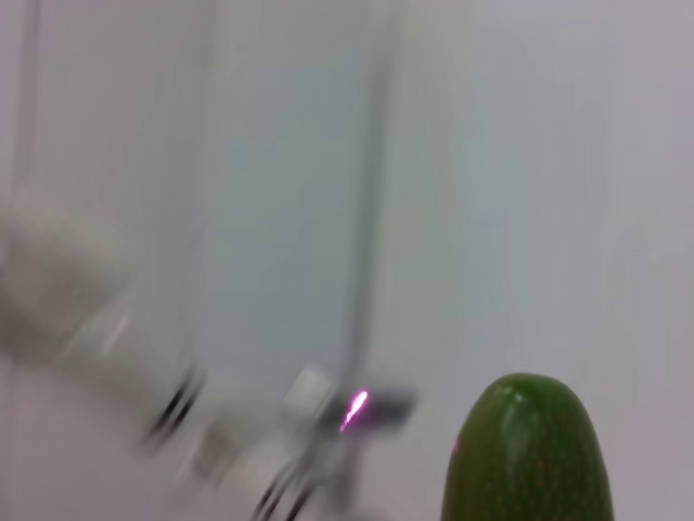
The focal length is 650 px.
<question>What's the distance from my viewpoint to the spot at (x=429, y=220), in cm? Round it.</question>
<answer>91 cm</answer>
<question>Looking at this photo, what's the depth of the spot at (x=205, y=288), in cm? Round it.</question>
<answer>103 cm</answer>
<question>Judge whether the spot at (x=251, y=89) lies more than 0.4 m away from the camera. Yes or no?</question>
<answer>yes</answer>
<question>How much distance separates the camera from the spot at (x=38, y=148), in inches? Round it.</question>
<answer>43 in</answer>
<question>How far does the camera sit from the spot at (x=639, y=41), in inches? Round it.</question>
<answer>25 in</answer>
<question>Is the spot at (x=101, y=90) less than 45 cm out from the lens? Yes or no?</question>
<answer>no</answer>
